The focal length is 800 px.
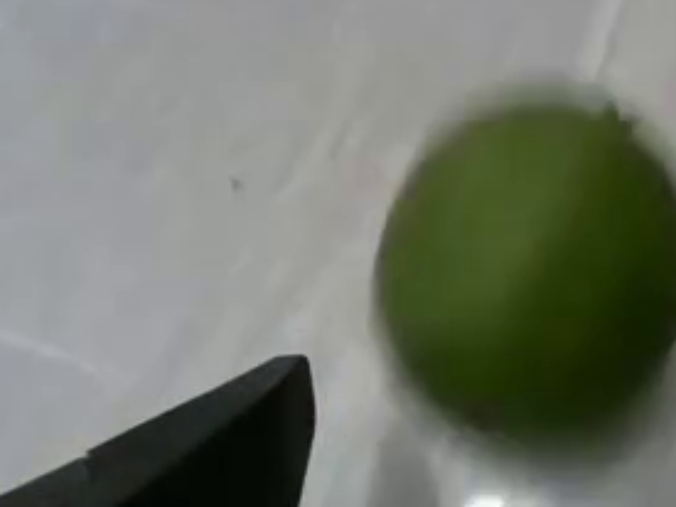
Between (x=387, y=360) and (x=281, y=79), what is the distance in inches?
2.74

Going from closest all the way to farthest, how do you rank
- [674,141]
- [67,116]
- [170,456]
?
1. [170,456]
2. [674,141]
3. [67,116]

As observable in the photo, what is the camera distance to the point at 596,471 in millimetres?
127

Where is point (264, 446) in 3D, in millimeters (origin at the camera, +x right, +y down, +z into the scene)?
(-8, 22, 95)

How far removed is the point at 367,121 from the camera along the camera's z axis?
16.9 cm

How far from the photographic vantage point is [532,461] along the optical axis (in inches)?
5.16

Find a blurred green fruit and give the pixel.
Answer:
(537,267)

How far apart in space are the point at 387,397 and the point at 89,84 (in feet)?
0.34

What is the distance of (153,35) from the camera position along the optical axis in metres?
0.20

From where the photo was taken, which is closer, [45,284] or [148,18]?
[45,284]

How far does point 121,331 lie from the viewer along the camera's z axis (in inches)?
6.56

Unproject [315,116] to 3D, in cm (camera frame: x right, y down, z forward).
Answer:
(-0.4, -2.9, 17.3)

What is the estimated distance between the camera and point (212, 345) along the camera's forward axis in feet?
0.52

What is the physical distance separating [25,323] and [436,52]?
0.327ft

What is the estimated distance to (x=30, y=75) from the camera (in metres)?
0.20

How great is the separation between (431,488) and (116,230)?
8.6 cm

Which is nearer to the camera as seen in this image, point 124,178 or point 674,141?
point 674,141

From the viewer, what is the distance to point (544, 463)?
0.427 feet
